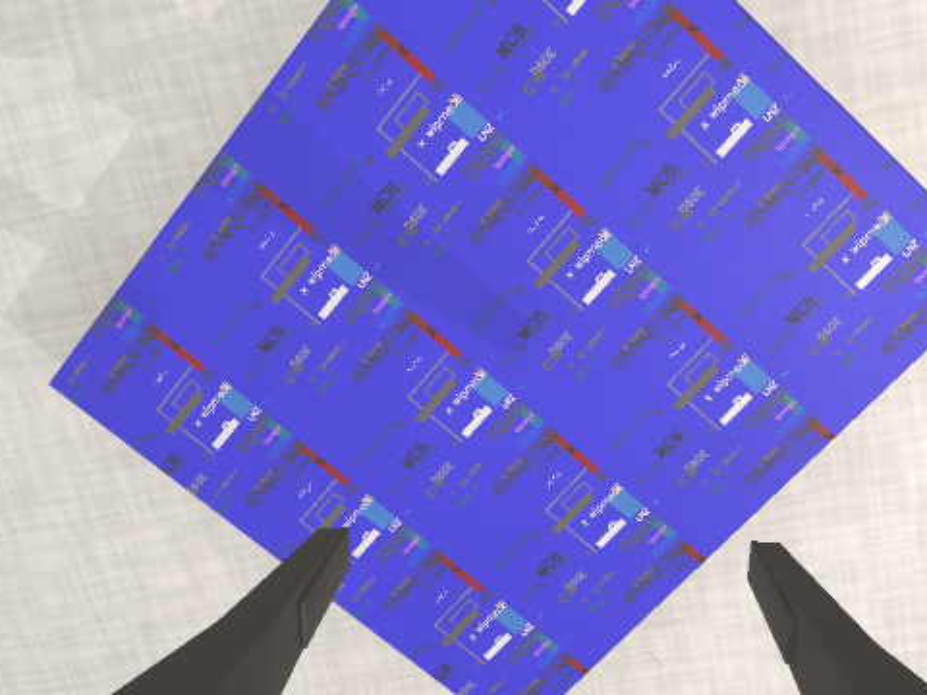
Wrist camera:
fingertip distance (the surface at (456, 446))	6cm
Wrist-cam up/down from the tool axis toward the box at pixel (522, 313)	up
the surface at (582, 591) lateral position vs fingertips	1cm to the right
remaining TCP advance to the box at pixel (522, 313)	5cm
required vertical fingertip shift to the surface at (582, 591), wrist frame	4cm down
